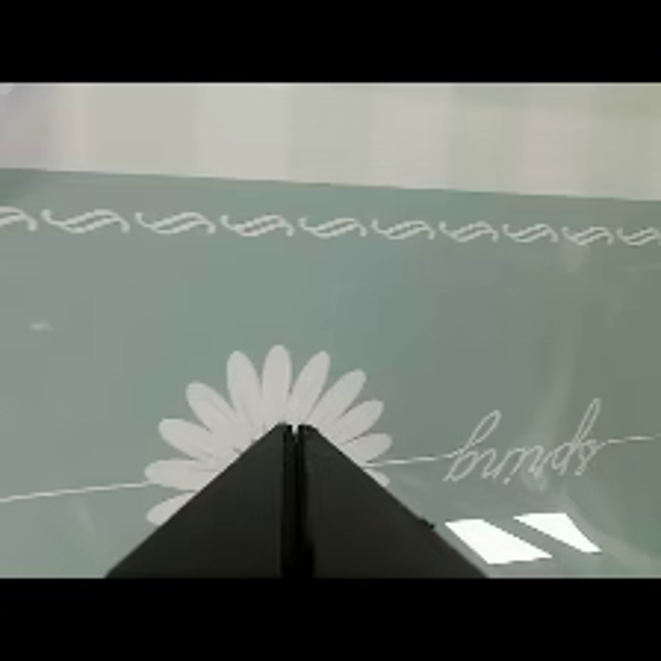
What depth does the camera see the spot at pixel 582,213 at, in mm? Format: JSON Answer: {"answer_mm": 358}
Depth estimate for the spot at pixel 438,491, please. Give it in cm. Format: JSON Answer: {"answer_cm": 36.7}
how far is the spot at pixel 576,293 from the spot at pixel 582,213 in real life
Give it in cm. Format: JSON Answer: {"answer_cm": 4.1}
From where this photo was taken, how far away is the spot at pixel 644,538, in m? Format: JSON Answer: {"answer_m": 0.425}
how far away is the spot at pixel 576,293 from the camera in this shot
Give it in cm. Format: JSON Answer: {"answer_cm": 36.8}
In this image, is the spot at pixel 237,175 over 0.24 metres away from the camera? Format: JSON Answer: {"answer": true}
